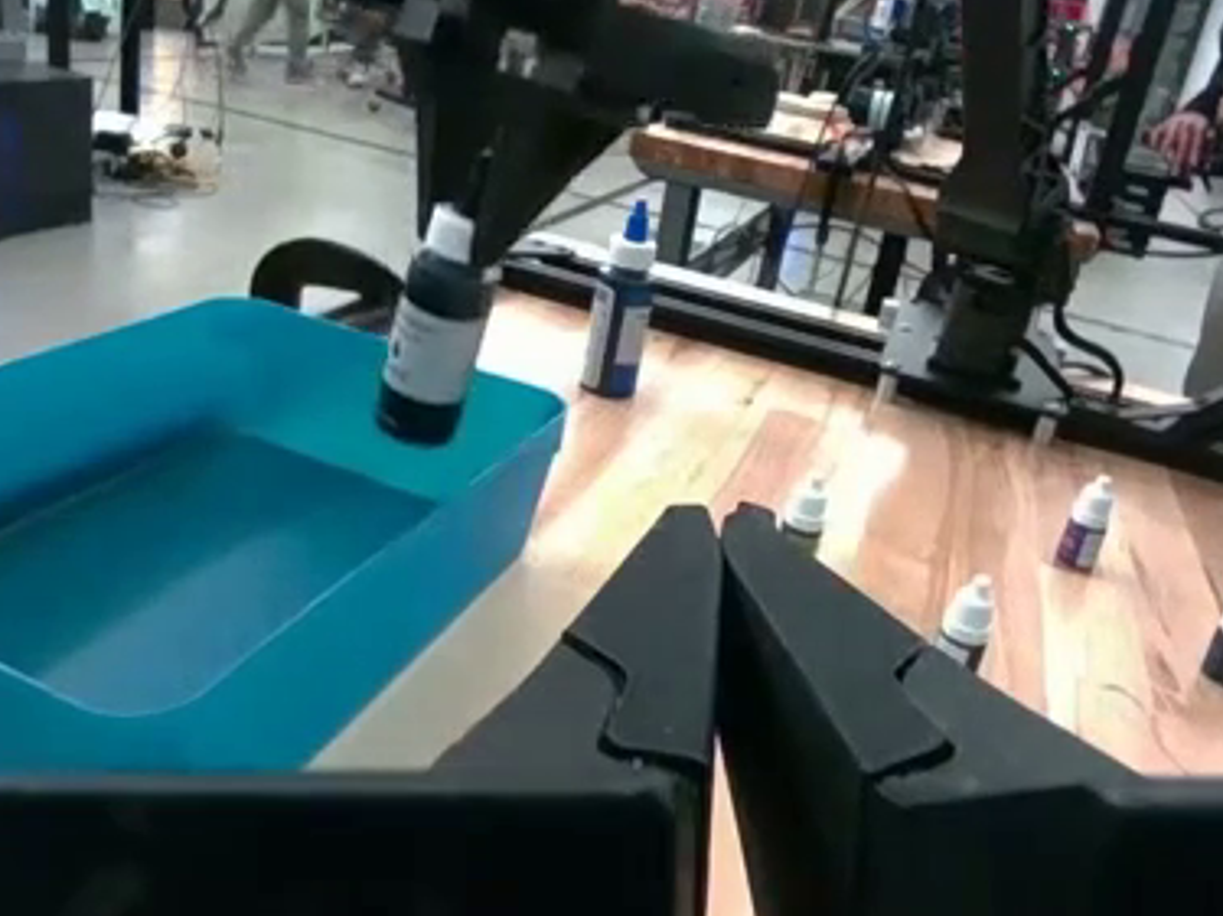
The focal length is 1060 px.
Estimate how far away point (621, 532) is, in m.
0.496
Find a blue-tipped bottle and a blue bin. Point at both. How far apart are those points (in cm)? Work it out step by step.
Blue-tipped bottle: pixel (618, 327), depth ≈ 63.6 cm
Blue bin: pixel (105, 562), depth ≈ 40.0 cm
Offset in the image plane ≈ 21.7 cm
Depth offset = 63.6 - 40.0 = 23.6 cm
Distance = √(offset in the image plane² + depth offset²) = √(21.7² + 23.6²) = 32.1 cm
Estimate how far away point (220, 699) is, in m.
0.267
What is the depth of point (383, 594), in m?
0.340
